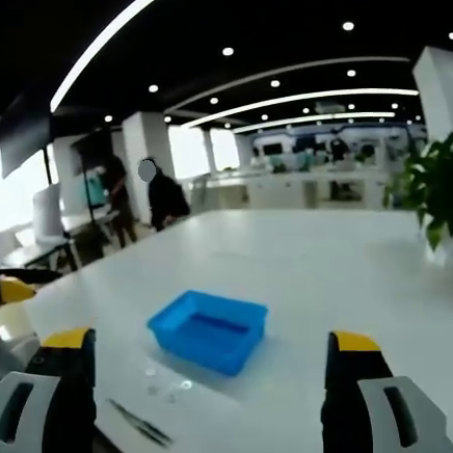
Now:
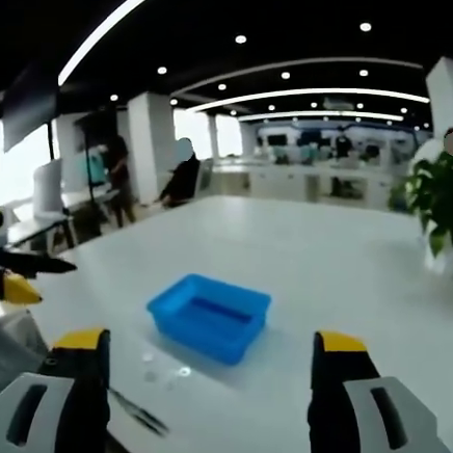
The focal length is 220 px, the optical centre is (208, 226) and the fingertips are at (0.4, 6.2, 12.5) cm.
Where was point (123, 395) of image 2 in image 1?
[125, 408]
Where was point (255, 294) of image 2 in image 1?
[252, 306]
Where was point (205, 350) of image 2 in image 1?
[205, 363]
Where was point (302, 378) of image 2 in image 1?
[309, 383]
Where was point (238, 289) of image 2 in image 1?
[235, 302]
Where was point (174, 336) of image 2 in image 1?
[175, 351]
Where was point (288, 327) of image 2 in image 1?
[287, 335]
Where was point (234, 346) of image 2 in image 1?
[233, 357]
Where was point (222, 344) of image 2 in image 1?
[222, 356]
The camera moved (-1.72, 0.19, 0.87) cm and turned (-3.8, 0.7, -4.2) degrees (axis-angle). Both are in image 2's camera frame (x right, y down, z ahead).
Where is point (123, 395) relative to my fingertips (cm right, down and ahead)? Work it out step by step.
Same point in image 1: (125, 408)
Lens distortion: too large to triangulate
Depth by eye ≈ 21.3 cm
Right of the camera ≈ -11.4 cm
Down from the camera ≈ 22.6 cm
From the fingertips = (right, down, depth) - fingertips = (-11.4, 22.6, 21.3) - (0.4, 6.2, 12.5) = (-11.8, 16.4, 8.8) cm
Between the fingers? no
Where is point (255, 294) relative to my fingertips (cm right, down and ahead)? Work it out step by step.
Same point in image 1: (252, 306)
Lens distortion: small
Without the rotation = (252, 306) rotated by (3.8, -0.7, 4.2) degrees = (243, 293)
Parallax in x = 243 - 255 = -12 px
Pixels from centre = 243 - 208 = 35 px
Depth = (focal length × move right - pixels from centre × move ahead) / parallax = (220 × (-1.72) - 35 × 0.87) / (-12) = (-378.4 - 30.45) / (-12) = -408.85 / (-12) = 34.1 cm
Right of the camera ≈ 7.5 cm
Down from the camera ≈ 11.0 cm
From the fingertips = (right, down, depth) - fingertips = (7.5, 11.0, 34.1) - (0.4, 6.2, 12.5) = (7.1, 4.8, 21.6) cm
Between the fingers? no
